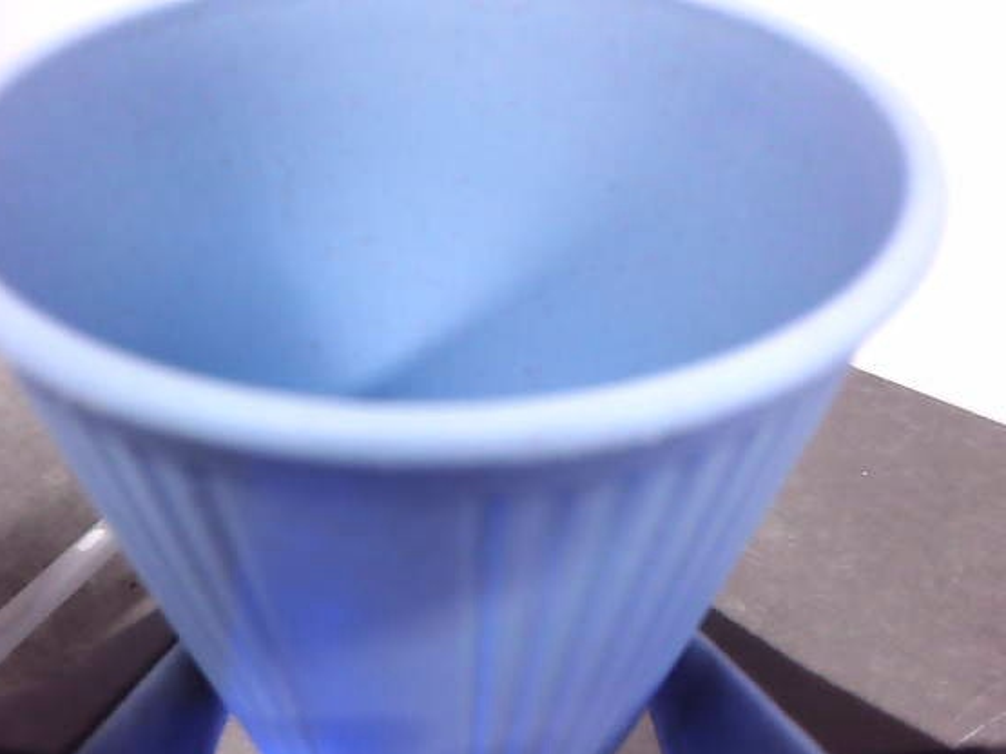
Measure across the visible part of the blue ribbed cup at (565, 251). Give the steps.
Real size ≈ 7.5 cm
Edge pixels: (131, 555), (842, 59)
Size in the image = √((842 - 131)² + (555 - 59)²) = 867 px
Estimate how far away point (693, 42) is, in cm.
8.5
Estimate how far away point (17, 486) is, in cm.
48.4
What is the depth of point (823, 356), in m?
0.05
